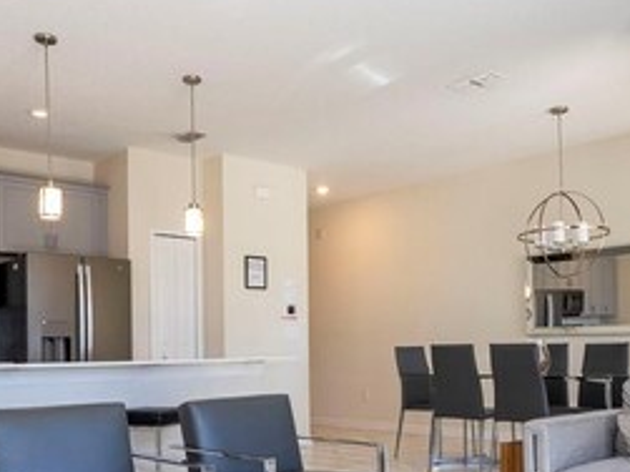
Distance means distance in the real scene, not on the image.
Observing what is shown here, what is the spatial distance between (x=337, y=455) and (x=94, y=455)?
405cm

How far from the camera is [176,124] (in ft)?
20.1

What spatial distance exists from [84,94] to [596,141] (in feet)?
14.9

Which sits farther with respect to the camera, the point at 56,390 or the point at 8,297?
the point at 8,297

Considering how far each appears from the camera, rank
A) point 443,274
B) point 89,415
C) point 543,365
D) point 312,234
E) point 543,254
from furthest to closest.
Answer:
point 312,234, point 443,274, point 543,254, point 543,365, point 89,415

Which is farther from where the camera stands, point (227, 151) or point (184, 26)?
point (227, 151)

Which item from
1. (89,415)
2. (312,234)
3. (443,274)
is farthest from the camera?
(312,234)

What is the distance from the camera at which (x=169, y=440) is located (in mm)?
4737

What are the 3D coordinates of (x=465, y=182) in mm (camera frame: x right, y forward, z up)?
(1628, 8158, 540)

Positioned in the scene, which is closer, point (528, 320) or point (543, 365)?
point (543, 365)

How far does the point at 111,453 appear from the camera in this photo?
292cm

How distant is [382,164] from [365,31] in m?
3.25

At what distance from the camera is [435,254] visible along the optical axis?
8358mm

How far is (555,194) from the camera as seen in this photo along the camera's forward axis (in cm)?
694

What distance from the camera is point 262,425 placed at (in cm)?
334

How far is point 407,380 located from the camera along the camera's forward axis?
21.2 ft

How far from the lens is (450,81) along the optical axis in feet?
17.6

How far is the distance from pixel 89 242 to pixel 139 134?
1.12 m

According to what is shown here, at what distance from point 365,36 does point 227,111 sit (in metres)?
1.61

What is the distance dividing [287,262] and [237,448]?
4362 mm

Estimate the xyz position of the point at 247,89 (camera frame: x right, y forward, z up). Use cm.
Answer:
(-48, 540, 100)

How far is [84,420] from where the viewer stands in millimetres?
2913

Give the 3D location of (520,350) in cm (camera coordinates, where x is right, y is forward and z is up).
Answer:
(146, 517, -82)
